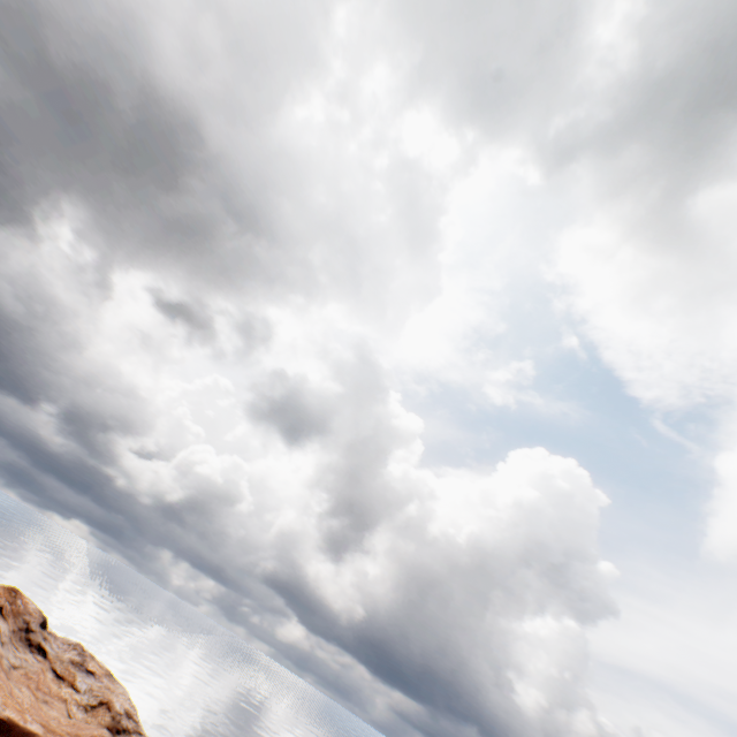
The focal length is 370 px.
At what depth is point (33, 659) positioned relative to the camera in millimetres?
35844

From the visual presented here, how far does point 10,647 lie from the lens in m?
34.0

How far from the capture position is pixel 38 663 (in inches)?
1412

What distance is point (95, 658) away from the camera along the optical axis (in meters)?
43.3

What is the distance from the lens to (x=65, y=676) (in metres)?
37.9

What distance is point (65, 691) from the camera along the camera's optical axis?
36.4m

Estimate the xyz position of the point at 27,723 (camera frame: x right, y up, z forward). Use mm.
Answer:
(-22932, -23861, 24750)

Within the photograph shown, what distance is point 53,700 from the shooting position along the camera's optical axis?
33906 millimetres

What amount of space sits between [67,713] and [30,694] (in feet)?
20.6

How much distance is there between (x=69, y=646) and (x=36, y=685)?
25.7 ft

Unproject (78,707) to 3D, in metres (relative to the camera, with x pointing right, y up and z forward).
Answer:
(-28.64, -33.53, 36.44)

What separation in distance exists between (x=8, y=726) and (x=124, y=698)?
2411 cm

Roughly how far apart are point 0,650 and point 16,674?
3431 millimetres

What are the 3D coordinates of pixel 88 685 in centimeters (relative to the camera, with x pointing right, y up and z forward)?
(-3013, -3409, 3959)

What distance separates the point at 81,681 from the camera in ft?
129

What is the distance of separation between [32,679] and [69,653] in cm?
708

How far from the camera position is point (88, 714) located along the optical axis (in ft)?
121
